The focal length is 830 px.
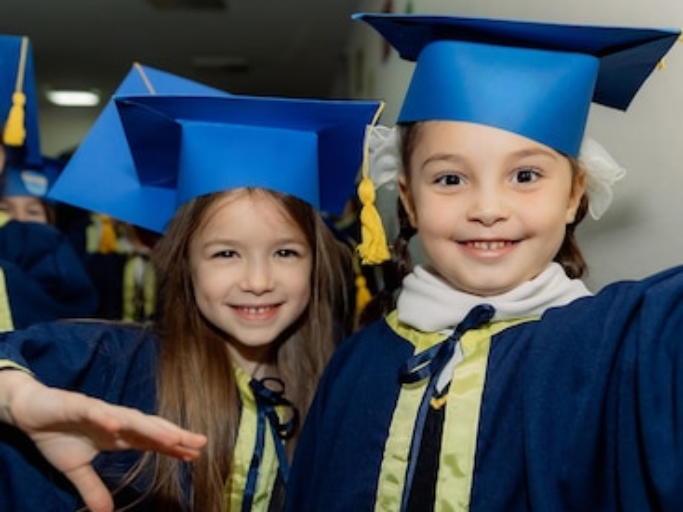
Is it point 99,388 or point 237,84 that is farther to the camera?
point 237,84

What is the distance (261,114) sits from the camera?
1224mm

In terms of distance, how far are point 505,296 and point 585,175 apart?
0.71ft

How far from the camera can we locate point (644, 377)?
0.71 m

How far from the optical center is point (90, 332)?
123 cm

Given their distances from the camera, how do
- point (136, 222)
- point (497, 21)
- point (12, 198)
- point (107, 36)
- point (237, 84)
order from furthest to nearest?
point (237, 84) > point (107, 36) > point (12, 198) > point (136, 222) > point (497, 21)

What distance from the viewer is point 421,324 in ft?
3.23

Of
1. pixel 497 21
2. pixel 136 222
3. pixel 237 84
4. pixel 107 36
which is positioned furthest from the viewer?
pixel 237 84

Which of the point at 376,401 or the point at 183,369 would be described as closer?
the point at 376,401

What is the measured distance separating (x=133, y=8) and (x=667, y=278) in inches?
196

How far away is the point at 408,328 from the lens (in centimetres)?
104

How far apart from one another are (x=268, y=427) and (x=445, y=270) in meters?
0.45

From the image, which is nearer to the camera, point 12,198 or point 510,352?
point 510,352

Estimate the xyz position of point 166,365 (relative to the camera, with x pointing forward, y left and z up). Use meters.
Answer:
(1.25, 0.26, -0.17)

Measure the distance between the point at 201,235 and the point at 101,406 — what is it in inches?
18.5

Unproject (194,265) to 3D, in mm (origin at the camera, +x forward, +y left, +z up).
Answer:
(1292, 227, -15)

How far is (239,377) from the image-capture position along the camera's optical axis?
4.28 feet

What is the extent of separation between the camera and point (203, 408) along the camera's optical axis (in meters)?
1.22

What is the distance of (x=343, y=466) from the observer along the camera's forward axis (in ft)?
3.23

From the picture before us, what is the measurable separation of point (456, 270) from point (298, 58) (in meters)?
5.97

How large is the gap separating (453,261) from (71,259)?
1405 mm

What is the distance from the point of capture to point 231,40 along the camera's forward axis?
6.06m

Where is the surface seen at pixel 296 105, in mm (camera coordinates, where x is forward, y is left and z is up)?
(1196, 63, 215)
